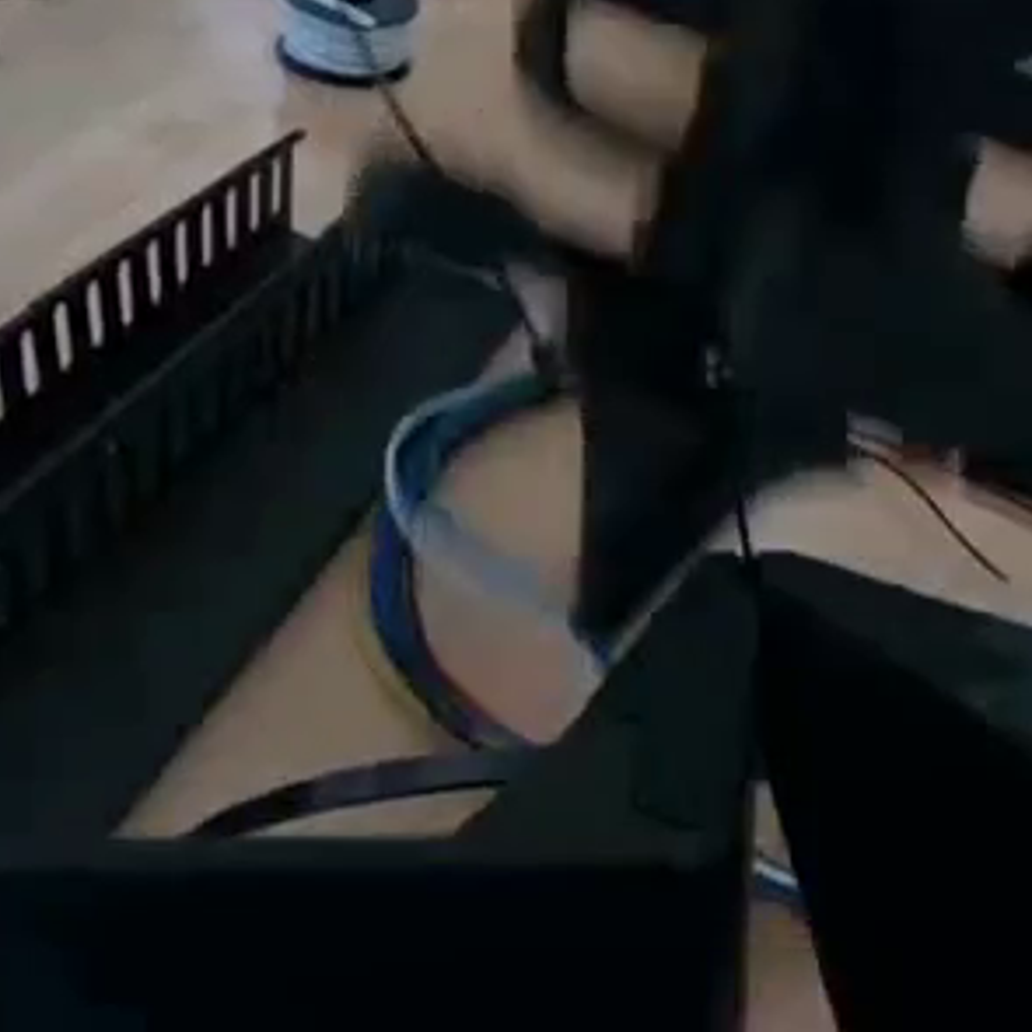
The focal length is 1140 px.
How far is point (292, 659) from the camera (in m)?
0.303
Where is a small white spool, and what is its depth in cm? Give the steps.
Position in the image: (351, 5)
Endpoints: (285, 22), (411, 22)
Size in pixels = 411 - 285 = 126 px
True size: about 5.9 cm
Depth = focal length * true size / size in pixels = 1140 * 5.9 / 126 = 53.4 cm
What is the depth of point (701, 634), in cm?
8.4
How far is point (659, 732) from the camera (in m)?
0.066
